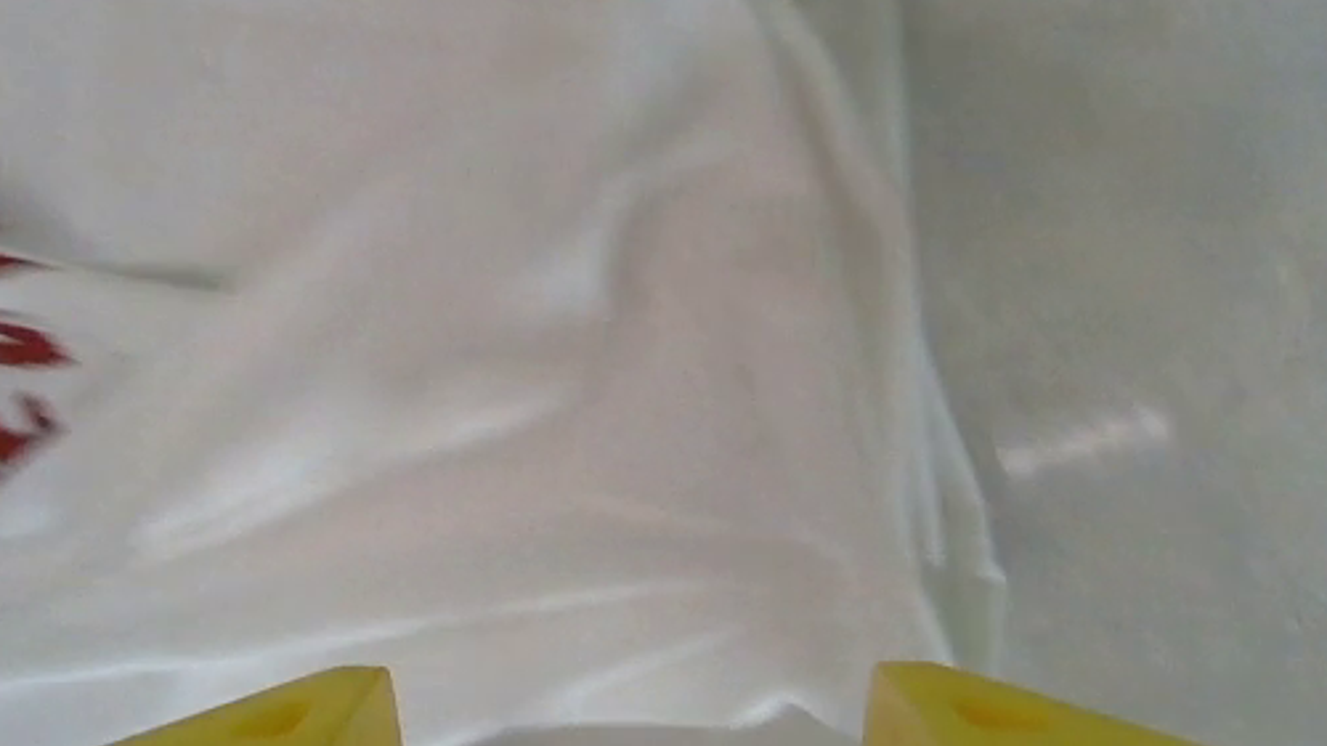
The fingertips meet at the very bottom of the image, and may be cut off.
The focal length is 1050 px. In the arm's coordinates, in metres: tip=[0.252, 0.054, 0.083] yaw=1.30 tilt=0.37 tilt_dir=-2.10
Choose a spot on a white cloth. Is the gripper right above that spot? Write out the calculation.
White cloth: at (518, 349)
Where the gripper would land: (797, 389)
Gap right in the image ≈ -0.046 m
Gap up in the image ≈ 0.001 m
Image right, in the arm's axes = (cos(yaw), sin(yaw)) = (cos(1.30), sin(1.30)) = (0.267, 0.964)
Image up, in the arm's axes = (-sin(yaw), cos(yaw)) = (-0.964, 0.267)
Move = gap right * image right + gap up * image up = -0.046 * (0.267, 0.964) + 0.001 * (-0.964, 0.267) = (-0.013, -0.044) m
Goal = tip + move = (0.252, 0.054) + (-0.013, -0.044) = (0.239, 0.010) m
Distance to move = sqrt((-0.013)^2 + (-0.044)^2) = 0.046 m
Lined up (within 0.02 m)? 0.046 >= 0.02, so no
